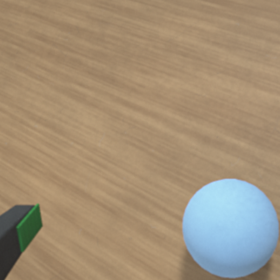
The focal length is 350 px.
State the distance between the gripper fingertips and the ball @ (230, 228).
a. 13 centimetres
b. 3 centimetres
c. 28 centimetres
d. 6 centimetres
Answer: b
